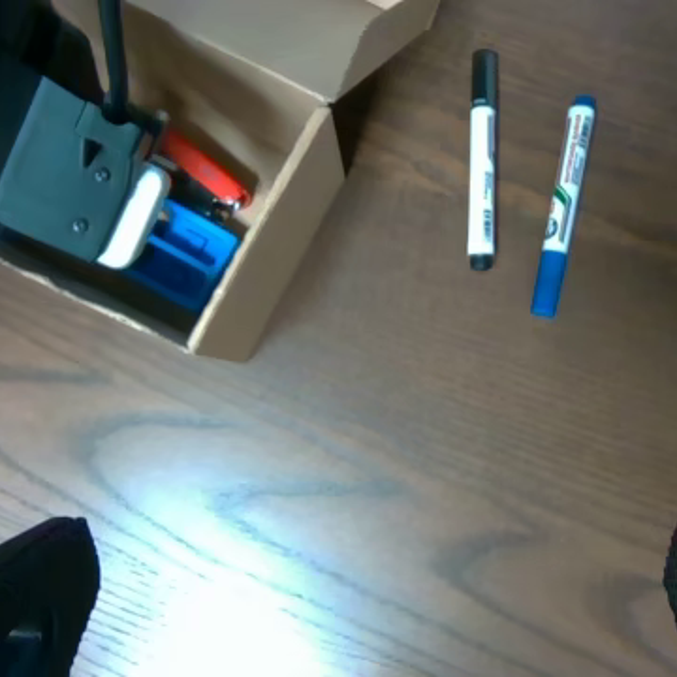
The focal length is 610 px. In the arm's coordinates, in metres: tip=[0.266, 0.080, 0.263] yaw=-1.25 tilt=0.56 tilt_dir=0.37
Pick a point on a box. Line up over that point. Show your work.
Box: pixel (243, 64)
Going straight down, the gripper lands at: (389, 454)
Gap right in the image ≈ -0.071 m
Gap up in the image ≈ 0.190 m
Image right, in the arm's axes = (cos(yaw), sin(yaw)) = (cos(-1.25), sin(-1.25)) = (0.315, -0.949)
Image up, in the arm's axes = (-sin(yaw), cos(yaw)) = (0.949, 0.315)
Move = gap right × image right + gap up × image up = -0.071 × (0.315, -0.949) + 0.190 × (0.949, 0.315) = (0.158, 0.127) m
Target = tip + move = (0.266, 0.080) + (0.158, 0.127) = (0.424, 0.207) m
Length of the move = √(0.158² + 0.127²) = 0.203 m
Lined up before moving (within 0.02 m)? 0.203 ≥ 0.02, so no
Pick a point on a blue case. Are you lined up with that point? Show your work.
Blue case: pixel (181, 264)
Going straight down, the gripper lands at: (389, 454)
Gap right in the image ≈ -0.124 m
Gap up in the image ≈ 0.112 m
Image right, in the arm's axes = (cos(yaw), sin(yaw)) = (cos(-1.25), sin(-1.25)) = (0.315, -0.949)
Image up, in the arm's axes = (-sin(yaw), cos(yaw)) = (0.949, 0.315)
Move = gap right × image right + gap up × image up = -0.124 × (0.315, -0.949) + 0.112 × (0.949, 0.315) = (0.067, 0.153) m
Target = tip + move = (0.266, 0.080) + (0.067, 0.153) = (0.333, 0.233) m
Length of the move = √(0.067² + 0.153²) = 0.167 m
Lined up (within 0.02 m)? 0.167 ≥ 0.02, so no
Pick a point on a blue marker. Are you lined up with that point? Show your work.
Blue marker: pixel (582, 113)
Going straight down, the gripper lands at: (389, 454)
Gap right in the image ≈ 0.116 m
Gap up in the image ≈ 0.207 m
Image right, in the arm's axes = (cos(yaw), sin(yaw)) = (cos(-1.25), sin(-1.25)) = (0.315, -0.949)
Image up, in the arm's axes = (-sin(yaw), cos(yaw)) = (0.949, 0.315)
Move = gap right × image right + gap up × image up = 0.116 × (0.315, -0.949) + 0.207 × (0.949, 0.315) = (0.233, -0.045) m
Target = tip + move = (0.266, 0.080) + (0.233, -0.045) = (0.499, 0.035) m
Length of the move = √(0.233² + (-0.045)²) = 0.237 m
Lined up (within 0.02 m)? 0.237 ≥ 0.02, so no
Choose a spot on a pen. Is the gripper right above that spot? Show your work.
Pen: pixel (482, 205)
Going straight down, the gripper lands at: (389, 454)
Gap right in the image ≈ 0.055 m
Gap up in the image ≈ 0.148 m
Image right, in the arm's axes = (cos(yaw), sin(yaw)) = (cos(-1.25), sin(-1.25)) = (0.315, -0.949)
Image up, in the arm's axes = (-sin(yaw), cos(yaw)) = (0.949, 0.315)
Move = gap right × image right + gap up × image up = 0.055 × (0.315, -0.949) + 0.148 × (0.949, 0.315) = (0.158, -0.006) m
Target = tip + move = (0.266, 0.080) + (0.158, -0.006) = (0.424, 0.074) m
Length of the move = √(0.158² + (-0.006)²) = 0.158 m
Lined up (within 0.02 m)? 0.158 ≥ 0.02, so no
